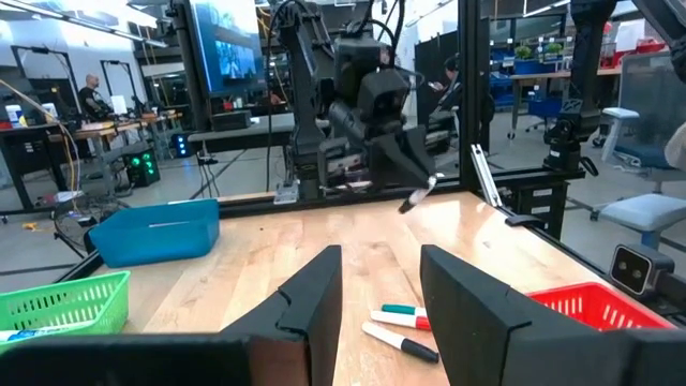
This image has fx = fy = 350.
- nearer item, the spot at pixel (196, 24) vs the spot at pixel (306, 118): The spot at pixel (306, 118)
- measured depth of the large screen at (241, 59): 132.6 centimetres
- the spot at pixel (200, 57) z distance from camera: 102.7 centimetres
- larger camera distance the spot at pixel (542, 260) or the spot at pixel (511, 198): The spot at pixel (511, 198)
